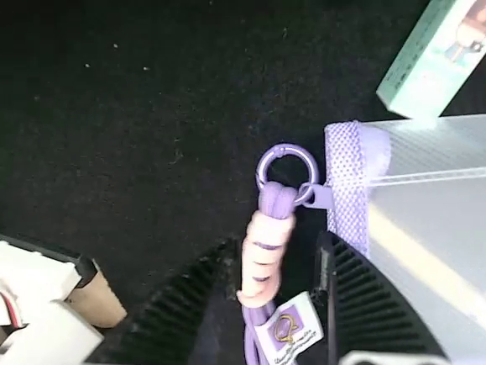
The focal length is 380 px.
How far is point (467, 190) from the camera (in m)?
0.147
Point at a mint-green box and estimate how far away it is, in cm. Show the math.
Position in the image: (436, 55)
Endpoints: (415, 25), (474, 68)
Apparent size = sqrt((474 - 415)**2 + (68 - 25)**2) = 73 px
Real size ~ 2.3 cm
Depth = focal length * real size / apparent size = 380 * 2.3 / 73 = 12.0 cm
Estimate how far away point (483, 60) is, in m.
0.128
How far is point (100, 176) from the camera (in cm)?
15.7
